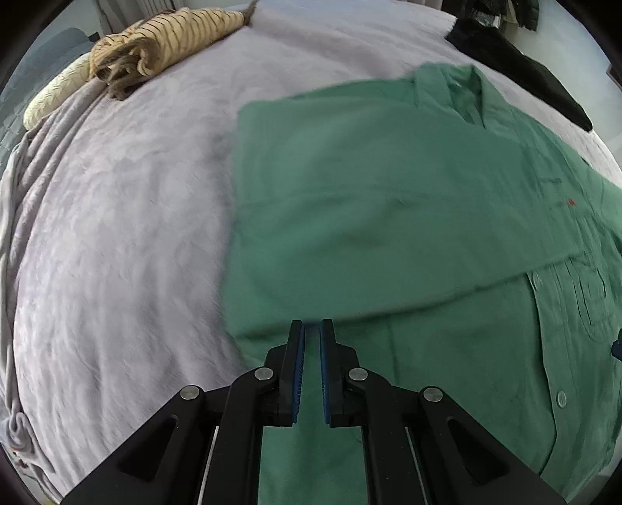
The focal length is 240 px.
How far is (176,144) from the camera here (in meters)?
0.24

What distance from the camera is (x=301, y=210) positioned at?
0.18 meters

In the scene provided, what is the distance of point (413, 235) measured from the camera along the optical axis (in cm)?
16.8

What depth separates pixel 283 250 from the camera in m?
0.17

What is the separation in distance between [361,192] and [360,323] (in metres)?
0.10

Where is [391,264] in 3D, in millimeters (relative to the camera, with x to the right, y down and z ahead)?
(56, 2, 162)

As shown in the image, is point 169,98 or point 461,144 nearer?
point 461,144

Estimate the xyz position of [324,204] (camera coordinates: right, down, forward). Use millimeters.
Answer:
(10, -44, 181)

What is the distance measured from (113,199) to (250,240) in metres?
0.23

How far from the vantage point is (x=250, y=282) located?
0.16 meters

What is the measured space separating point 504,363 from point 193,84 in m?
0.57

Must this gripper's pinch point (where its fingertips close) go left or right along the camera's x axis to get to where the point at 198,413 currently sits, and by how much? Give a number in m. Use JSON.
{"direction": "left", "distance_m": 0.035}

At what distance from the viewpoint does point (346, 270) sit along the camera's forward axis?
0.16 metres

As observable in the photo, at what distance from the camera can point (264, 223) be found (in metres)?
0.18

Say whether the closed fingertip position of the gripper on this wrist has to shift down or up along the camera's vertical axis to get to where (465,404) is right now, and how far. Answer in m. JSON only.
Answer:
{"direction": "down", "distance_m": 0.070}

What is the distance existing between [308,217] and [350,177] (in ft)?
0.16

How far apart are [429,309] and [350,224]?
0.08 metres

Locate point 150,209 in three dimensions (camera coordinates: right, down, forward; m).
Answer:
(-0.172, -0.056, 0.210)

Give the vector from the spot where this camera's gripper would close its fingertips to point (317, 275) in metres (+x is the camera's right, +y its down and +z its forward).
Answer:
(0.005, -0.025, 0.033)

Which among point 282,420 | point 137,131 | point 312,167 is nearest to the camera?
point 282,420

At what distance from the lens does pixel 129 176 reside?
9.50 inches

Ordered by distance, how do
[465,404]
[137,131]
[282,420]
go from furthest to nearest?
1. [137,131]
2. [465,404]
3. [282,420]

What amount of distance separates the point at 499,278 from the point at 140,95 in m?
0.67

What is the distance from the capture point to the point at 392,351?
14.5 cm

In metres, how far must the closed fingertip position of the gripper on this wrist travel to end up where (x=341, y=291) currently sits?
0.04

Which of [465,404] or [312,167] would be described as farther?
[312,167]

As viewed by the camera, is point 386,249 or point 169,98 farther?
point 169,98
